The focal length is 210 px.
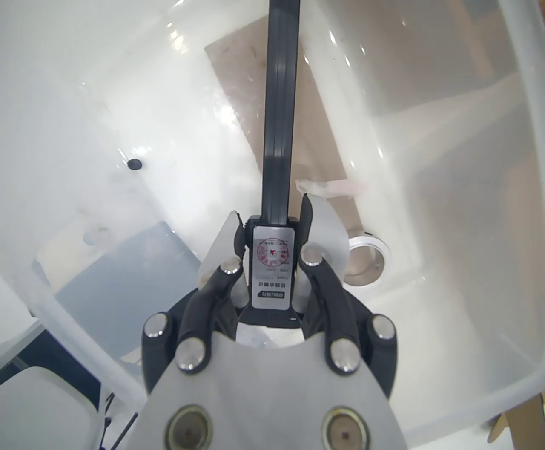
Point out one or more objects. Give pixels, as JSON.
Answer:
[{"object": "silver metal ring", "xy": [369, 261]}, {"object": "clear plastic bin", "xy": [467, 171]}]

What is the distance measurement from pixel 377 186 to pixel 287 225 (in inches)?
3.36

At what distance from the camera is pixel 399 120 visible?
0.14m

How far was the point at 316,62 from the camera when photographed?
0.13 metres

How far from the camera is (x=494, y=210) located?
156 mm

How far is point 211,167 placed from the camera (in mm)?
149

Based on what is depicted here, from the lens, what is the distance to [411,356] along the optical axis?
20.5 cm

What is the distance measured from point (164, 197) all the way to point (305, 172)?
0.11 metres

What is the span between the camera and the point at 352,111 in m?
0.14

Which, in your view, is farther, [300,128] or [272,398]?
[300,128]

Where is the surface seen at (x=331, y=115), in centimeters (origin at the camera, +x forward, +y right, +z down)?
(13.8, 4.1, -6.9)

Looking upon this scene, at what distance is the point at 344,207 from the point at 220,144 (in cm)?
10.3

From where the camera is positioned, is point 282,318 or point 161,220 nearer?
point 282,318

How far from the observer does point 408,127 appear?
140 millimetres

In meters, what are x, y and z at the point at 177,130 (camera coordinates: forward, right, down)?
(0.142, -0.067, -0.061)

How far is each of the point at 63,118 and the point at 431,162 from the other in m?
0.28

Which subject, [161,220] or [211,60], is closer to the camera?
[211,60]

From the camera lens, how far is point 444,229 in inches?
6.40
